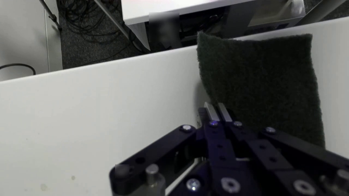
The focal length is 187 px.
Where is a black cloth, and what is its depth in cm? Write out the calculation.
Pixel: (262, 79)
Edges: (205, 88), (318, 91)
Size in pixels = √((318 − 205)² + (91 − 88)²) = 113 px
Physical size ≈ 10.5 cm
Depth = focal length × physical size / size in pixels = 187 × 10.5 / 113 = 17.4 cm
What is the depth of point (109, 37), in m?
1.21
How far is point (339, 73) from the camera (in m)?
0.18
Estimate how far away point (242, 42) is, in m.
0.18
